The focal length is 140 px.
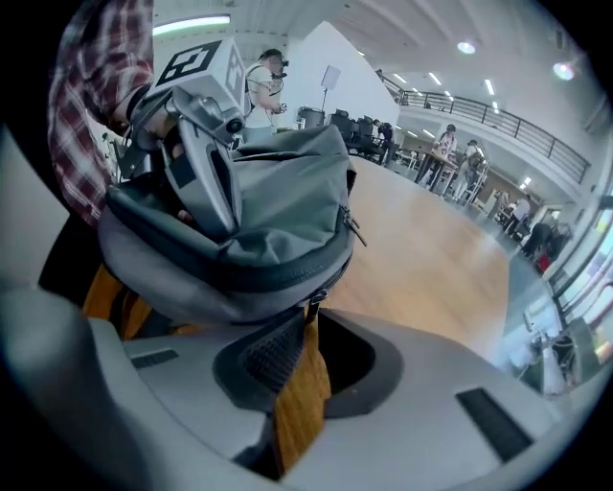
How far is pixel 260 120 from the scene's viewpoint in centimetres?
115.7

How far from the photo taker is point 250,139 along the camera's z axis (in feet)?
3.885

